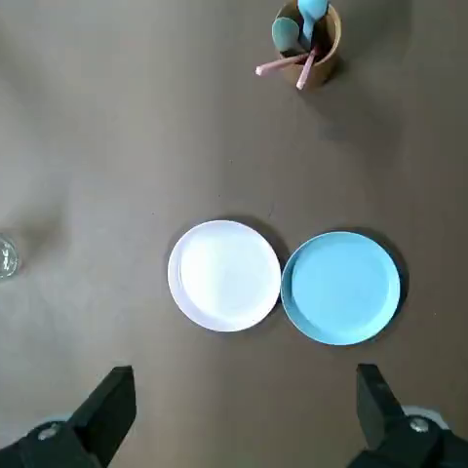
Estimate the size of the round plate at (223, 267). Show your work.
True span: about 18.2 cm
Opposite edges: (168, 275), (280, 275)
Span in pixels = 280 - 168 = 112 px
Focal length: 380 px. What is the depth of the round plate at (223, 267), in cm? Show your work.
Distance from the camera = focal length * true span / span in pixels = 380 * 18.2 / 112 = 61.8 cm
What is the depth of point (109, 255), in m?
0.637
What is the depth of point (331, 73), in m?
0.550
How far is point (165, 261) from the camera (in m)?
0.628
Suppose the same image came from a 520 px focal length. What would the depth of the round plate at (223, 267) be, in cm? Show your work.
Distance from the camera = focal length * true span / span in pixels = 520 * 18.2 / 112 = 84.5 cm
